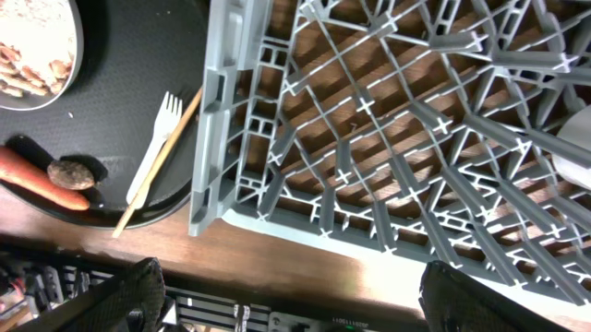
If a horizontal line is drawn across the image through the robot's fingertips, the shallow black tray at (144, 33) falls above it.
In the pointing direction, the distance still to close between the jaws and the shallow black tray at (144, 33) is 25 cm.
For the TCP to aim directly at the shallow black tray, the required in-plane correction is 15 cm left and 7 cm up.
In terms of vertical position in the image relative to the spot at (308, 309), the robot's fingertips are further up.
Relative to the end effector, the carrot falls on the left.
